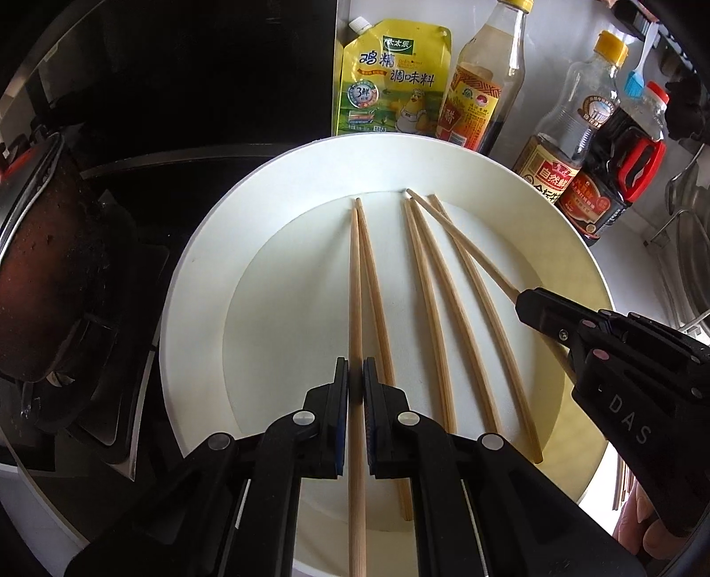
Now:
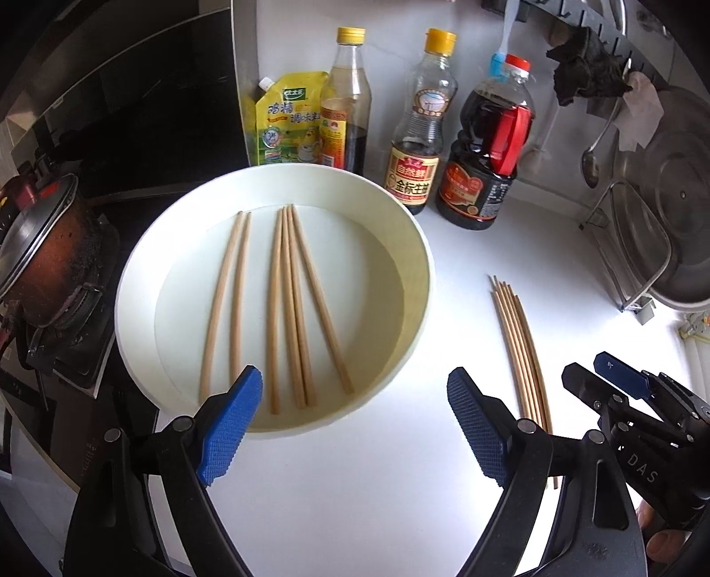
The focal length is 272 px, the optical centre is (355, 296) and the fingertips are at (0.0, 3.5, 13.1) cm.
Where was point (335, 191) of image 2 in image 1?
[481, 187]
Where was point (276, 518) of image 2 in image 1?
out of view
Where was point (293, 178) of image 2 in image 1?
[425, 159]
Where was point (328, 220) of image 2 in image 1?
[468, 223]
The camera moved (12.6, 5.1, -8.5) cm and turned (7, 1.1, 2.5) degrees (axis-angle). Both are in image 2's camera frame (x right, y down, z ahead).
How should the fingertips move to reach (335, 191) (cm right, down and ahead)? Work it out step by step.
Match in image 1: (481, 187)
Lens distortion: too large to triangulate
Estimated depth: about 30.4 cm
Right of the camera: about -2.3 cm
Down from the camera: about -12.4 cm
Offset = (right, down, depth) - fingertips = (-2.3, -12.4, 30.4) - (0.0, 3.5, 13.1) = (-2.3, -15.9, 17.3) cm
Is that point where the fingertips would close? no
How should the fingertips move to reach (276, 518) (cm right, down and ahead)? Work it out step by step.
Match in image 1: out of view, so can't triangulate
Estimated depth: about 16.3 cm
Right of the camera: about -6.5 cm
Down from the camera: about 18.4 cm
Offset = (right, down, depth) - fingertips = (-6.5, 18.4, 16.3) - (0.0, 3.5, 13.1) = (-6.5, 14.9, 3.2) cm
Is that point where the fingertips would close? no
